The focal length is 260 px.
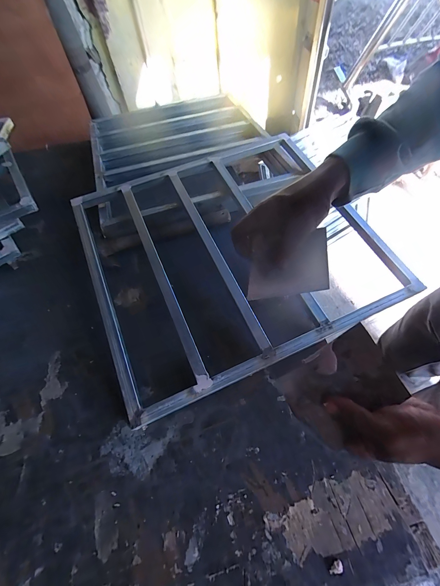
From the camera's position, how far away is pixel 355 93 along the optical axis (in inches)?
70.22

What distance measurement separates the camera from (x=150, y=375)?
0.44 meters

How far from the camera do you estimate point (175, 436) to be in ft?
1.26

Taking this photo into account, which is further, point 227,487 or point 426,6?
point 426,6

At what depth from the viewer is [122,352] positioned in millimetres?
435

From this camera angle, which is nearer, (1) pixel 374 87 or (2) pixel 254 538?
(2) pixel 254 538

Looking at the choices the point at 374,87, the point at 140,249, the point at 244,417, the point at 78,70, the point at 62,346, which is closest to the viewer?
the point at 244,417

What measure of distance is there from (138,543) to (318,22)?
160.2 cm

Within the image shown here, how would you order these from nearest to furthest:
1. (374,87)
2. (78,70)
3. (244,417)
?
1. (244,417)
2. (78,70)
3. (374,87)

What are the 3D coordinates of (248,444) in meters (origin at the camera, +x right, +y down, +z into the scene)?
(0.041, 0.220, 0.375)

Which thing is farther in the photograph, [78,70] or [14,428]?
[78,70]

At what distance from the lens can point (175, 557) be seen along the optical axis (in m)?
0.31

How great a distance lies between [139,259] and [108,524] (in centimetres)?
45.2

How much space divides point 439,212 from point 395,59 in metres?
1.08

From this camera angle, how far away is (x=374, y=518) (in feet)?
1.06

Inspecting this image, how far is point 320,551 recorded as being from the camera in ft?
1.01

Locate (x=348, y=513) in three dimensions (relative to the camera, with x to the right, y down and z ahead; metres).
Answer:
(0.161, 0.277, 0.326)

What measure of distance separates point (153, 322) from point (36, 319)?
23.9 cm

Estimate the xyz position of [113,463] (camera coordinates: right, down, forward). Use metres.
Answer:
(-0.152, 0.242, 0.369)

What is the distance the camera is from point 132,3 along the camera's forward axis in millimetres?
914

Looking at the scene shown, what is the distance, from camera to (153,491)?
0.35 m

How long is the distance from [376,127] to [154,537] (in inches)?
21.99

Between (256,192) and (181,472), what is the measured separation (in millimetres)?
581
